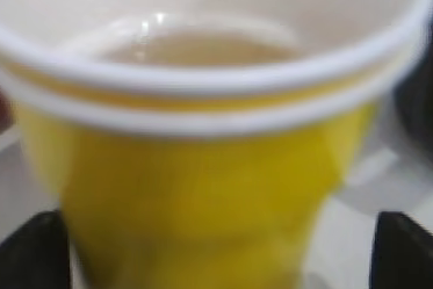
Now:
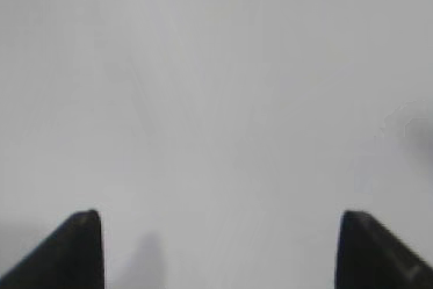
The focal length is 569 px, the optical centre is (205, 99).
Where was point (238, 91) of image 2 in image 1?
out of view
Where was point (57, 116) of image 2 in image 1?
out of view
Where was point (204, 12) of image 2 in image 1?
out of view
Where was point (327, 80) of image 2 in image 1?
out of view
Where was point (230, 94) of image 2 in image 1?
out of view
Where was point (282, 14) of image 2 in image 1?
out of view
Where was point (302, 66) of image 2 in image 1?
out of view
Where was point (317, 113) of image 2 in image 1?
out of view
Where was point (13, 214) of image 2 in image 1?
out of view
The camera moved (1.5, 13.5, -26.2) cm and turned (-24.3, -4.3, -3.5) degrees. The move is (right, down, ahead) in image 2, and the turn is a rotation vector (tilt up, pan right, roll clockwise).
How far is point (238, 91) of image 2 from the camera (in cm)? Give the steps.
Same point in image 1: out of view, so can't triangulate
Depth ≈ 31.5 cm
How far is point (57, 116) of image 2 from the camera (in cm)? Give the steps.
Same point in image 1: out of view, so can't triangulate
Depth ≈ 30.7 cm
